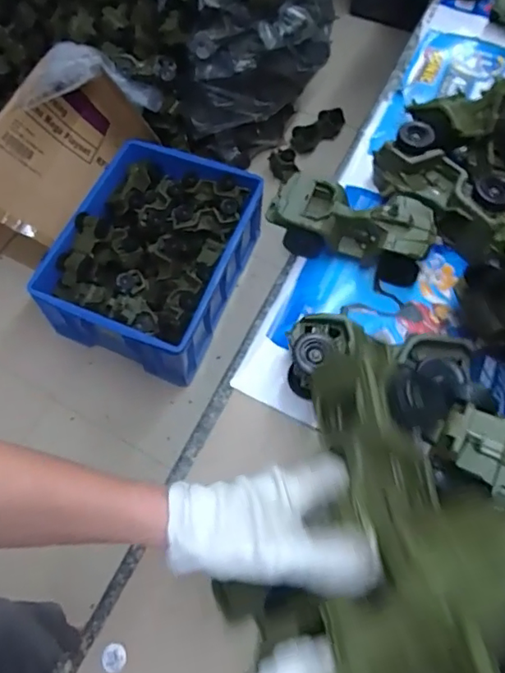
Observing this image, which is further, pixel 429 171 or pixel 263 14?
pixel 263 14

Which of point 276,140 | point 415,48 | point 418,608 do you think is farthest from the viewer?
point 276,140

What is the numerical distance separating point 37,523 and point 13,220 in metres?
0.973

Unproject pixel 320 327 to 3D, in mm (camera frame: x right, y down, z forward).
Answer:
(67, -14, 551)

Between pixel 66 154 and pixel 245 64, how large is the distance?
52.4 cm

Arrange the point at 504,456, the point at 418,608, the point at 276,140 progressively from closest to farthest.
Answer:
1. the point at 418,608
2. the point at 504,456
3. the point at 276,140

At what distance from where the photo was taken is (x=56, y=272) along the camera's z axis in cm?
122.9

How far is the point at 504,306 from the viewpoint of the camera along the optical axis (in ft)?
1.688

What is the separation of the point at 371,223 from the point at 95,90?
0.996 m

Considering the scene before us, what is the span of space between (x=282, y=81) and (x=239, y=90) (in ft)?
0.404

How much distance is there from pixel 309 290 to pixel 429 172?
8.06 inches

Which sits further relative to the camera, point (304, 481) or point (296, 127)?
point (296, 127)

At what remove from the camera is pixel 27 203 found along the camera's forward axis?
3.892ft

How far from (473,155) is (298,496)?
49.9 centimetres

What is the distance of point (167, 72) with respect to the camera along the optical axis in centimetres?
125.2

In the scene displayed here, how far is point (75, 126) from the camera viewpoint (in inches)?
50.42

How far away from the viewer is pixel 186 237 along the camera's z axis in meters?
1.271

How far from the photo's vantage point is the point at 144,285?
4.039ft

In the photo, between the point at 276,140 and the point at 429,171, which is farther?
the point at 276,140

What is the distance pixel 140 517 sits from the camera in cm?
38.7

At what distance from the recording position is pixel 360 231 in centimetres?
62.0

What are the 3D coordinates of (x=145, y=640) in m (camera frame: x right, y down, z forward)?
(-0.096, 0.259, 0.505)

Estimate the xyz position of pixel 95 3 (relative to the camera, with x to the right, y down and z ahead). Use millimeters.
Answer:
(-430, -922, 1303)
